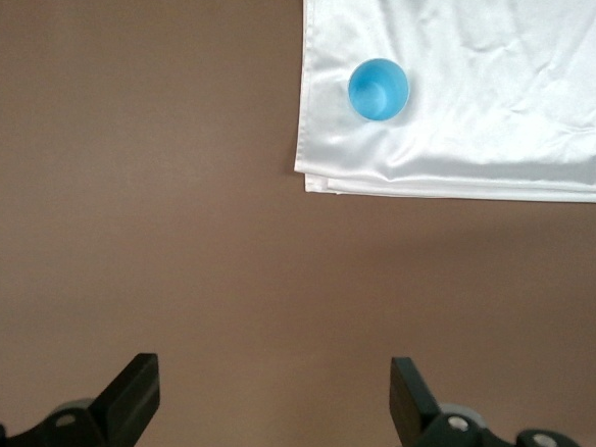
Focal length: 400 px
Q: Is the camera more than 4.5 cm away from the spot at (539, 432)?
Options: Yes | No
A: Yes
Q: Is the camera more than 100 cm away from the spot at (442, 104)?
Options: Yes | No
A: No
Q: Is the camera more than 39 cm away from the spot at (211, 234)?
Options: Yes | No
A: Yes
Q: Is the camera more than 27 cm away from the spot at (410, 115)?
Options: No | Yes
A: Yes
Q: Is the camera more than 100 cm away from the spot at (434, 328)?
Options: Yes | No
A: No
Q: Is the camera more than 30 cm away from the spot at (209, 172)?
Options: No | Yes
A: Yes
